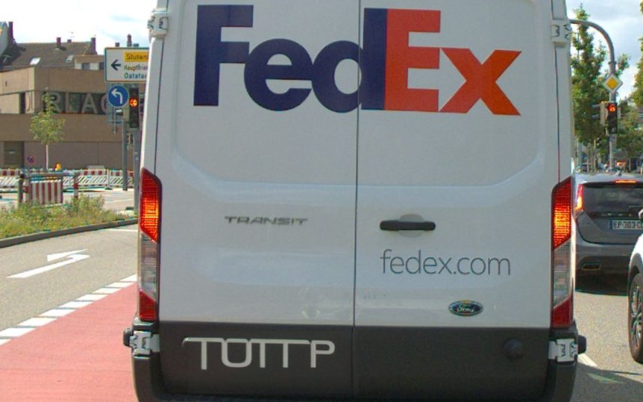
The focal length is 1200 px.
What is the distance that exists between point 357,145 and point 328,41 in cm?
45

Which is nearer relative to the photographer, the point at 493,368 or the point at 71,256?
the point at 493,368

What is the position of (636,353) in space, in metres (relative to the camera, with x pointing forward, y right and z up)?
(10.02, 2.65, -1.22)

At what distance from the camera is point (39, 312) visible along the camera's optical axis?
12.5 meters

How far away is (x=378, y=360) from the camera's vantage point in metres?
5.07

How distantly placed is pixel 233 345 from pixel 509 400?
1206 mm

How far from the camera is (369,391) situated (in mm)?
5129

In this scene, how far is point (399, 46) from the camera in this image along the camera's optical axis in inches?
204

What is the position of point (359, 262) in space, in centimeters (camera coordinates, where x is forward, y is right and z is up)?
(516, 16, -25)

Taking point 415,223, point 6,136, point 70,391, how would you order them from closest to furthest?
point 415,223
point 70,391
point 6,136

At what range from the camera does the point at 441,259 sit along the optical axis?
5.14 metres

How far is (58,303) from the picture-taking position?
43.7 feet

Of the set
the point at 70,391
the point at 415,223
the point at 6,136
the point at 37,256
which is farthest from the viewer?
the point at 6,136

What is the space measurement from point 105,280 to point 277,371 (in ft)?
36.4

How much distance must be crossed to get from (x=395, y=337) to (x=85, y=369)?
4.59m

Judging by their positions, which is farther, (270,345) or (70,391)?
(70,391)

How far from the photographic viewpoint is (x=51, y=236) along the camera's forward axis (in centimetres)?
2323

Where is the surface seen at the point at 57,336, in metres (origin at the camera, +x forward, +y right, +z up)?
(10.90, -2.34, -1.14)

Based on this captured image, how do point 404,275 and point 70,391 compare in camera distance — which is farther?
point 70,391

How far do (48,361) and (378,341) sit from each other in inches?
192

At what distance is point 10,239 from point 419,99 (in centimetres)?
1691

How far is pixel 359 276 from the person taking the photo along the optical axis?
5158 mm

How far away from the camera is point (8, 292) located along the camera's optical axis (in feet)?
46.7
